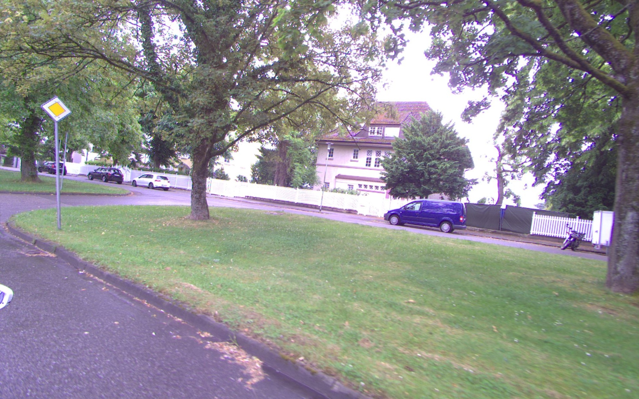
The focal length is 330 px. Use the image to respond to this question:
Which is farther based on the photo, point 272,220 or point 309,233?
point 272,220

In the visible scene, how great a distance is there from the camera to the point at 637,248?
18.2 ft

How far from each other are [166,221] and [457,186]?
65.1 ft

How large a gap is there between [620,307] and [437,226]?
1390cm

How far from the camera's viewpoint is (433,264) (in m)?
7.65

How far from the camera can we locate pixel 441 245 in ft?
34.2

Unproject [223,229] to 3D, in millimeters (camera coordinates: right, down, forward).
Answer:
(-2955, 626, 10004)

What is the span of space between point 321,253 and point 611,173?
24761 millimetres

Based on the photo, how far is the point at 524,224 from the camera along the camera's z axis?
2130cm

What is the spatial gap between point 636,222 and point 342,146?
101ft

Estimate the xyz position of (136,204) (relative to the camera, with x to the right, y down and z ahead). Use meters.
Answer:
(-8.83, -0.19, 15.72)

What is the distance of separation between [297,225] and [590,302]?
29.9ft

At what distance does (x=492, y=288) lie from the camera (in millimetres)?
5975

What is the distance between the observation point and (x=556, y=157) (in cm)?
2134

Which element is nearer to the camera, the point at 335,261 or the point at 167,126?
the point at 335,261

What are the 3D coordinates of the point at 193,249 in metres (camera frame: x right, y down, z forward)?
(-2.86, 0.89, 7.37)

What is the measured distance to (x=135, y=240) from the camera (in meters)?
7.61

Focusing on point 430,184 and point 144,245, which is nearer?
point 144,245

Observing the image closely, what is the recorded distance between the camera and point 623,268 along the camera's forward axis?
574 centimetres

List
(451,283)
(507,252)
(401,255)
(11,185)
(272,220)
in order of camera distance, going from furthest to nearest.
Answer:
(11,185), (272,220), (507,252), (401,255), (451,283)

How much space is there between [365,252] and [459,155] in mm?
18100

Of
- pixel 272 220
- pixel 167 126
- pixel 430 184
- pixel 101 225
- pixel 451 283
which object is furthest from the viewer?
pixel 167 126

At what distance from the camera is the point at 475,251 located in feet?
33.2
